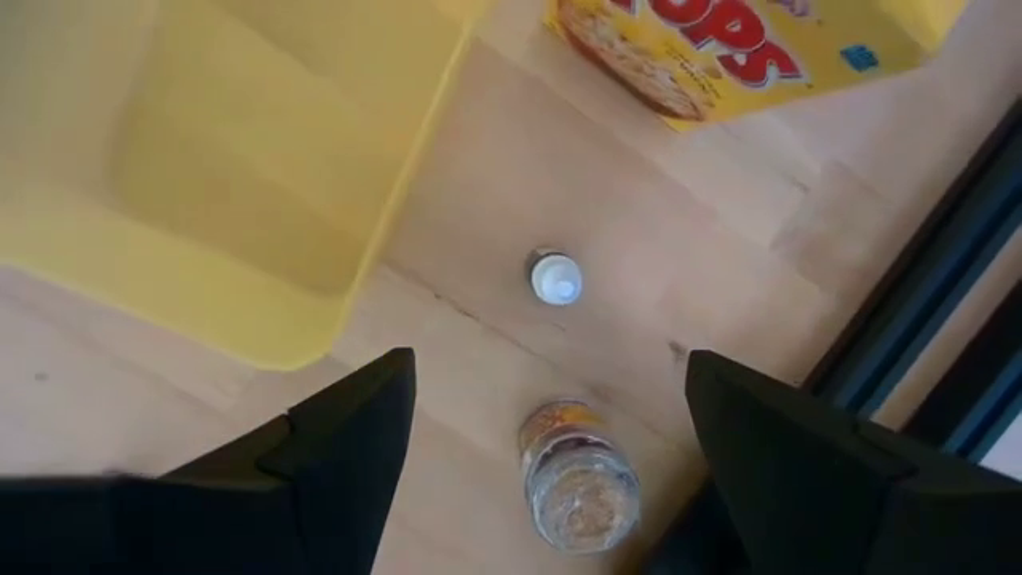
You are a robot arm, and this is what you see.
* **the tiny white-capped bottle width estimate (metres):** 0.02
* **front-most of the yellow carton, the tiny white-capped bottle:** yellow carton
